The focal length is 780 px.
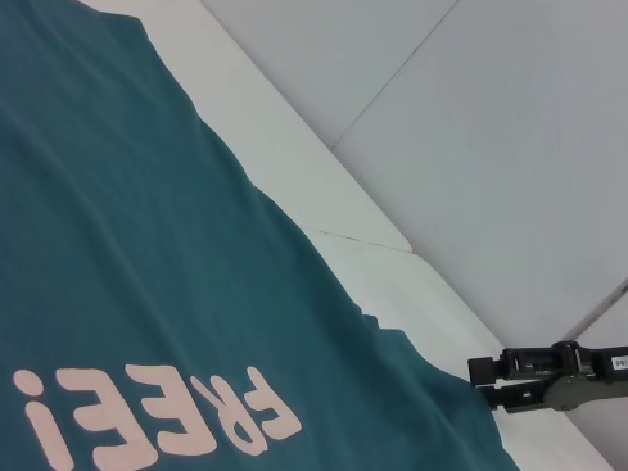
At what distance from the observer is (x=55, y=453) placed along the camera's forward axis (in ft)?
1.019

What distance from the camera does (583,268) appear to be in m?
0.850

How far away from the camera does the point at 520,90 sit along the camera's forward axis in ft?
2.960

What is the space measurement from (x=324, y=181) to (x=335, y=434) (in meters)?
0.458

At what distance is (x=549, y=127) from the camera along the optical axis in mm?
881

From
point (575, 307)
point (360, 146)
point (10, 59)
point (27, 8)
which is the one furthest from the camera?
point (360, 146)

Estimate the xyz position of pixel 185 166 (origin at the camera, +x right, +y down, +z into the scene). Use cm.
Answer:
(-10.2, -5.5, 62.5)

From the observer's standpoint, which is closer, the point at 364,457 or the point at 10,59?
the point at 364,457

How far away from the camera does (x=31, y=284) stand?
0.381m

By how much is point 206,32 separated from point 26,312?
74.6 cm

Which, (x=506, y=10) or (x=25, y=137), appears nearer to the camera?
(x=25, y=137)

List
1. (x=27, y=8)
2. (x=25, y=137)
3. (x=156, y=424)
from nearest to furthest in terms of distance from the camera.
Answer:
(x=156, y=424) → (x=25, y=137) → (x=27, y=8)

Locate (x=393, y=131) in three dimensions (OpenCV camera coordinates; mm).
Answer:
(101, -132, 988)

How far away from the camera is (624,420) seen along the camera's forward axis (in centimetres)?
81.8

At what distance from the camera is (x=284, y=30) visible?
1.090 metres

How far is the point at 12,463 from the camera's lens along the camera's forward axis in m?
0.292

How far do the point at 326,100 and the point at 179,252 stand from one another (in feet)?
1.904

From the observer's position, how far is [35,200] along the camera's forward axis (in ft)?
1.440

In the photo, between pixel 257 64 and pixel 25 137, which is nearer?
pixel 25 137

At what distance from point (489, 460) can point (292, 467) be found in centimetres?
22.3

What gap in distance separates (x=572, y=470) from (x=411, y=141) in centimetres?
43.5

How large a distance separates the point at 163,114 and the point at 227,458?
0.374m

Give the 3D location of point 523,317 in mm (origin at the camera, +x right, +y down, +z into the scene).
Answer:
(236, 93, 881)
